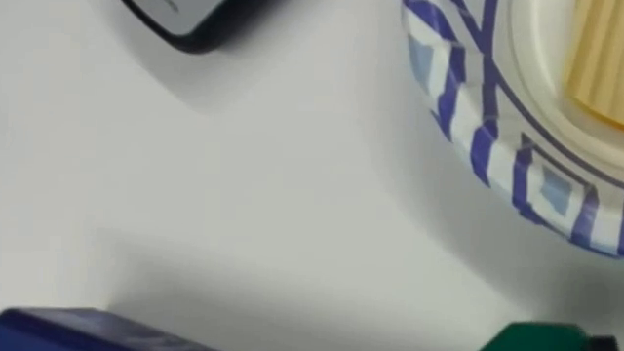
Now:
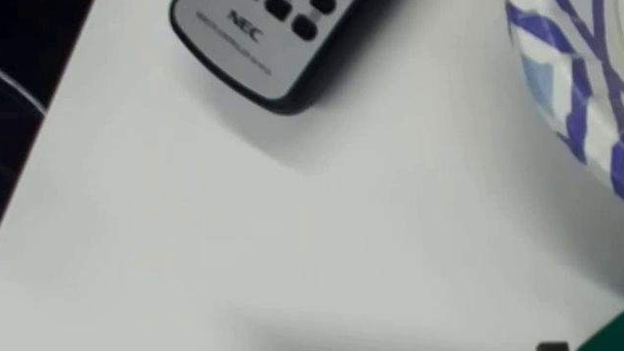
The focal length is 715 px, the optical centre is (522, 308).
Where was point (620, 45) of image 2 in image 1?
[507, 43]
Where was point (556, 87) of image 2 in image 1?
[433, 68]
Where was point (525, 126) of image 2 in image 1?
[414, 104]
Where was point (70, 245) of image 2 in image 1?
out of view
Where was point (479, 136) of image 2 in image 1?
[371, 105]
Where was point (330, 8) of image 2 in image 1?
out of view
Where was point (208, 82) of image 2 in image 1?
[118, 10]
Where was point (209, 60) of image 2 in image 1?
out of view
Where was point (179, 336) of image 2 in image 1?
[52, 251]
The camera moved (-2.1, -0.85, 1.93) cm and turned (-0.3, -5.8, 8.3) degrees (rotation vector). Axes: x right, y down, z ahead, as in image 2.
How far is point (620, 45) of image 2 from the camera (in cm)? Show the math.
In image 1: (507, 43)
Lens distortion: small
Corrected for the turn = (507, 43) rotated by (0.3, 5.8, -8.3) degrees = (541, 38)
Parallax in x = 541 - 620 = -79 px
Pixels from centre = 541 - 522 = 19 px
Depth = (focal length × move right - pixels from centre × move ahead) / parallax = (715 × (-2.1) - 19 × 1.93) / (-79) = (-1501.5 - 36.67) / (-79) = -1538.17 / (-79) = 19.5 cm
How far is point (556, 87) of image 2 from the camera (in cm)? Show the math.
In image 1: (433, 68)
Lens distortion: small
Corrected for the turn = (433, 68) rotated by (0.3, 5.8, -8.3) degrees = (472, 76)
Parallax in x = 472 - 556 = -84 px
Pixels from centre = 472 - 522 = -50 px
Depth = (focal length × move right - pixels from centre × move ahead) / parallax = (715 × (-2.1) - (-50) × 1.93) / (-84) = (-1501.5 - (-96.5)) / (-84) = -1405 / (-84) = 16.7 cm
